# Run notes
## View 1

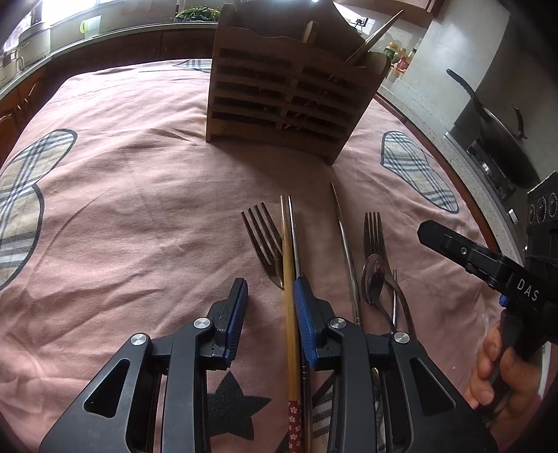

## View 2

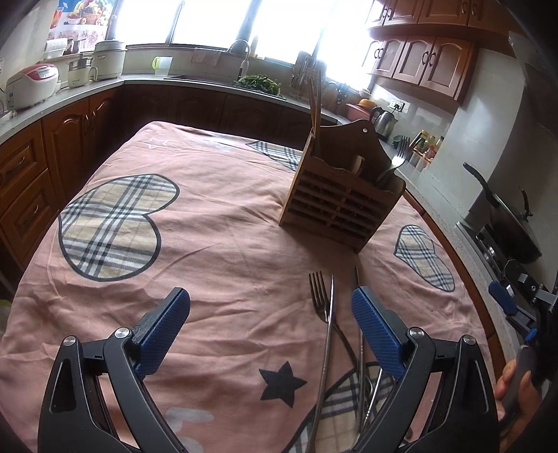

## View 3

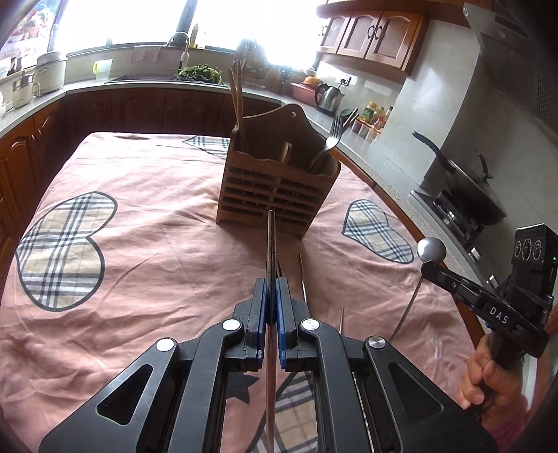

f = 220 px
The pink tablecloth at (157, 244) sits 0.248 m from the camera.
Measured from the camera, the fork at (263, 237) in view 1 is 0.149 m away.
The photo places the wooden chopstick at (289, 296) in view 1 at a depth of 0.127 m.
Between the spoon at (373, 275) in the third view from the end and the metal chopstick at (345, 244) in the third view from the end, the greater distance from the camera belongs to the metal chopstick.
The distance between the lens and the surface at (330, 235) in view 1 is 0.167 m.
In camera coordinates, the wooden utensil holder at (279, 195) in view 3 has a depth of 0.290 m.
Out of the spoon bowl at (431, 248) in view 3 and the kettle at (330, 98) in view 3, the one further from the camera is the kettle.
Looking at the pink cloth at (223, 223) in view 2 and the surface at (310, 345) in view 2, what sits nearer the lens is the surface at (310, 345) in view 2.
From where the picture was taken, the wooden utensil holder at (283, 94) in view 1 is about 0.160 m away.
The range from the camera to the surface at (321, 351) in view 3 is 0.066 m.
